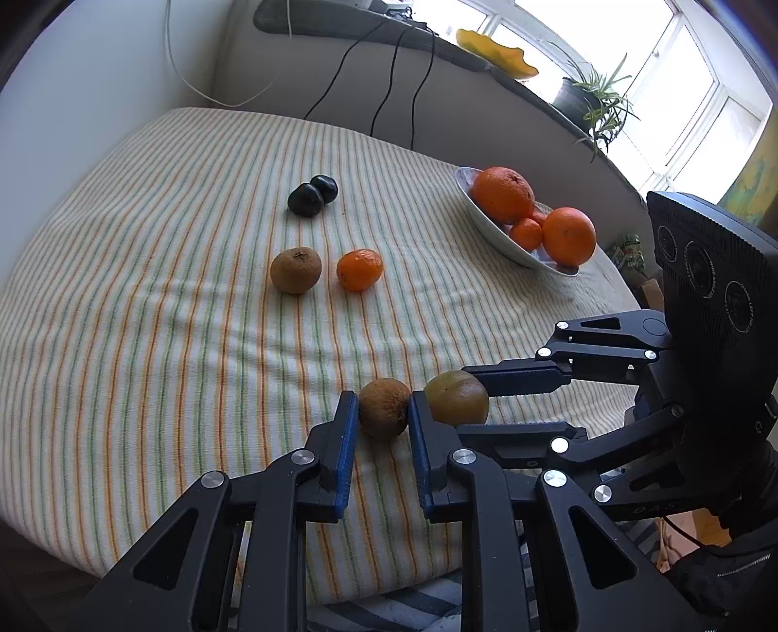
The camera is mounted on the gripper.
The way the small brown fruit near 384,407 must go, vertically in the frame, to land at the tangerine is up.
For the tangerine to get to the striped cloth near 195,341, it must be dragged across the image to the left.
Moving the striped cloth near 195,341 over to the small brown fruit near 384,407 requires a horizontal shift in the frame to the right.
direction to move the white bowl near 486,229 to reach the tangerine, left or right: left
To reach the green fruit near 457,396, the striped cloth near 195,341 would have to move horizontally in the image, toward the right.
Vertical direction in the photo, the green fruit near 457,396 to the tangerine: up.
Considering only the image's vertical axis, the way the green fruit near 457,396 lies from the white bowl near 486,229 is down.
